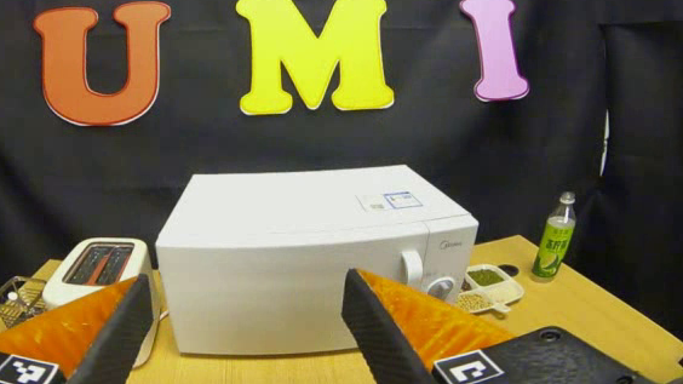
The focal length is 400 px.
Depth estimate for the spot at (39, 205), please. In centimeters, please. Maybe 67 centimeters.
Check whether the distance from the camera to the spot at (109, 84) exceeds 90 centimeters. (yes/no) No
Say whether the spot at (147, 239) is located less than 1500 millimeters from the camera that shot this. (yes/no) Yes
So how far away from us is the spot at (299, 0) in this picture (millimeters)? About 740 millimeters.
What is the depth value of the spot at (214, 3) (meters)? About 0.68 meters.
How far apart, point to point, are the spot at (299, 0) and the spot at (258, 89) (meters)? approx 0.24 meters
